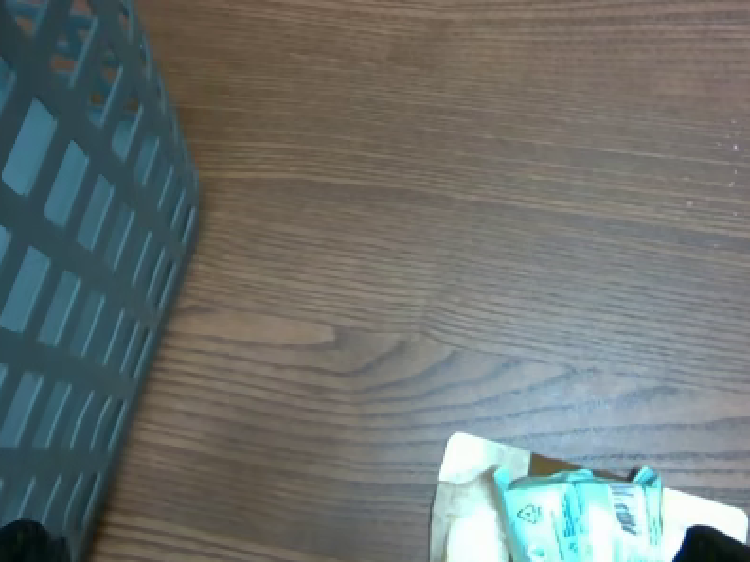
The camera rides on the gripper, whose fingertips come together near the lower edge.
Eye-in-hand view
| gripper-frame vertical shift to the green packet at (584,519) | 127 mm down. |
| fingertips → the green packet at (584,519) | 224 mm. |
